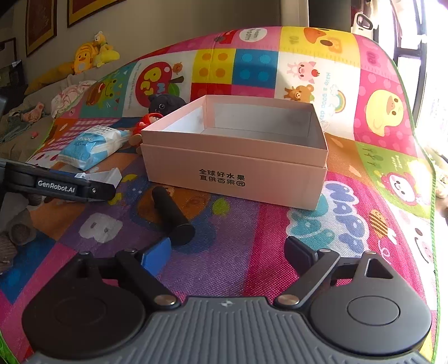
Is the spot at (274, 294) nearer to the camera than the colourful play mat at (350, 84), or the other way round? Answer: the spot at (274, 294)
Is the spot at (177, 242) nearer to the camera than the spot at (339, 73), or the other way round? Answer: the spot at (177, 242)
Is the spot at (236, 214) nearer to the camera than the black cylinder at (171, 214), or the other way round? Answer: the black cylinder at (171, 214)
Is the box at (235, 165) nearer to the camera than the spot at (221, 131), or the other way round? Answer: the box at (235, 165)
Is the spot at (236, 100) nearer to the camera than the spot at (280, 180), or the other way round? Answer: the spot at (280, 180)
